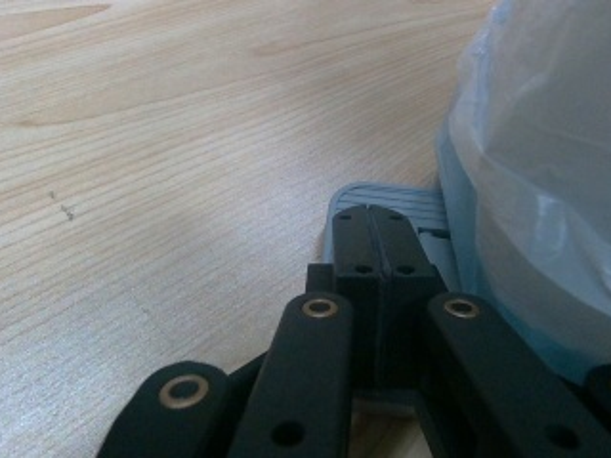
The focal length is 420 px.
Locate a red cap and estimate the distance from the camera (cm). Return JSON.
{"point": null, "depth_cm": null}

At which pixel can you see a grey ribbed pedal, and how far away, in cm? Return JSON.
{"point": [401, 201], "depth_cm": 13.6}

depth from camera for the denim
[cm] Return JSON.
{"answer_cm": null}

